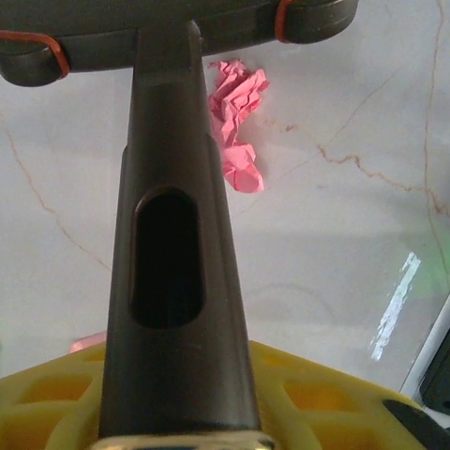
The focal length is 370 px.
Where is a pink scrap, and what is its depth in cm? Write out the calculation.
Position in the image: (237, 117)
Edge pixels: (234, 188), (240, 60)
Apparent span = √((240 - 234)² + (188 - 60)²) = 128 px
Physical span ≈ 7.1 cm
Distance from the camera = focal length · physical span / apparent span = 370 · 7.1 / 128 = 20.5 cm
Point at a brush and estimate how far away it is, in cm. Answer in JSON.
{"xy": [165, 141], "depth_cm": 7.9}
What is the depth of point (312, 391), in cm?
7.2
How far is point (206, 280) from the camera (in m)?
0.064
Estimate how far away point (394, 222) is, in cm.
21.1
